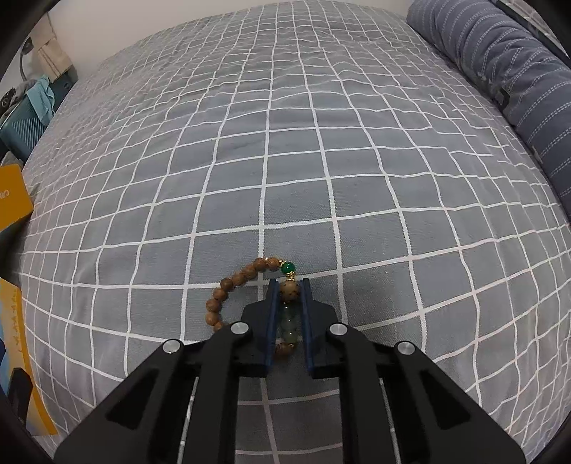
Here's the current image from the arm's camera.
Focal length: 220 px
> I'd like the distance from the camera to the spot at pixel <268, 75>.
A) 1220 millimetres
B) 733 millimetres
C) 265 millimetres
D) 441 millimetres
C
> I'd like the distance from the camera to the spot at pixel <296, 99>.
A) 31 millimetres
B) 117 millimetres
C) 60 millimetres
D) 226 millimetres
D
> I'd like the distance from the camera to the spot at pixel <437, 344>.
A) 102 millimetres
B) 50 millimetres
A
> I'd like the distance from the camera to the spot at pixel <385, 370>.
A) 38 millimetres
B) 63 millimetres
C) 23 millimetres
B
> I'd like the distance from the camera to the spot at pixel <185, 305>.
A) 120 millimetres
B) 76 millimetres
A
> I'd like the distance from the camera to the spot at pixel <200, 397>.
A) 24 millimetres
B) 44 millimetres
B
